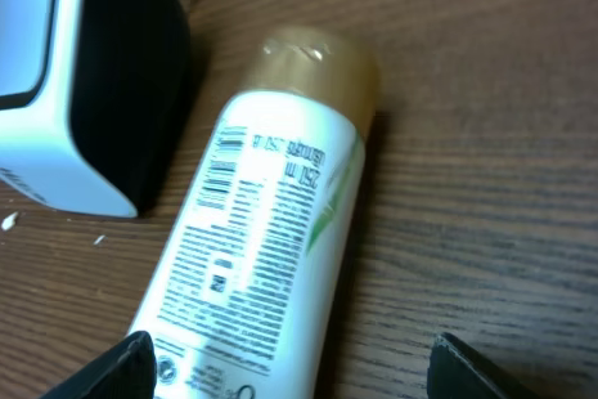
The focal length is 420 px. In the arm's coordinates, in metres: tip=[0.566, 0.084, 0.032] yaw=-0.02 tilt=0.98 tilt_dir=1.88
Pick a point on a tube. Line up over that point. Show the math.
Tube: pixel (234, 310)
Spot straight below the gripper: (323, 364)
Offset right in the image ≈ -0.018 m
Offset up in the image ≈ 0.013 m
Image right, in the arm's axes = (cos(yaw), sin(yaw)) = (cos(-0.02), sin(-0.02)) = (1.000, -0.020)
Image up, in the arm's axes = (-sin(yaw), cos(yaw)) = (0.020, 1.000)
Move = offset right × image right + offset up × image up = -0.018 × (1.000, -0.020) + 0.013 × (0.020, 1.000) = (-0.018, 0.013) m
Target = tip + move = (0.566, 0.084) + (-0.018, 0.013) = (0.548, 0.097) m
Length of the move = √((-0.018)² + 0.013²) = 0.022 m
Lined up already (within 0.02 m)? 0.022 ≥ 0.02, so no
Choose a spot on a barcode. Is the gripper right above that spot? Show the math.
Barcode: pixel (217, 184)
Spot straight below the gripper: (323, 364)
Offset right in the image ≈ -0.023 m
Offset up in the image ≈ 0.048 m
Image right, in the arm's axes = (cos(yaw), sin(yaw)) = (cos(-0.02), sin(-0.02)) = (1.000, -0.020)
Image up, in the arm's axes = (-sin(yaw), cos(yaw)) = (0.020, 1.000)
Move = offset right × image right + offset up × image up = -0.023 × (1.000, -0.020) + 0.048 × (0.020, 1.000) = (-0.022, 0.048) m
Target = tip + move = (0.566, 0.084) + (-0.022, 0.048) = (0.544, 0.132) m
Length of the move = √((-0.022)² + 0.048²) = 0.053 m
Lined up (within 0.02 m)? 0.053 ≥ 0.02, so no
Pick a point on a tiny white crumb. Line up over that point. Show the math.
Tiny white crumb: pixel (8, 223)
Spot straight below the gripper: (323, 364)
Offset right in the image ≈ -0.215 m
Offset up in the image ≈ 0.091 m
Image right, in the arm's axes = (cos(yaw), sin(yaw)) = (cos(-0.02), sin(-0.02)) = (1.000, -0.020)
Image up, in the arm's axes = (-sin(yaw), cos(yaw)) = (0.020, 1.000)
Move = offset right × image right + offset up × image up = -0.215 × (1.000, -0.020) + 0.091 × (0.020, 1.000) = (-0.213, 0.095) m
Target = tip + move = (0.566, 0.084) + (-0.213, 0.095) = (0.353, 0.179) m
Length of the move = √((-0.213)² + 0.095²) = 0.233 m
Lined up already (within 0.02 m)? 0.233 ≥ 0.02, so no
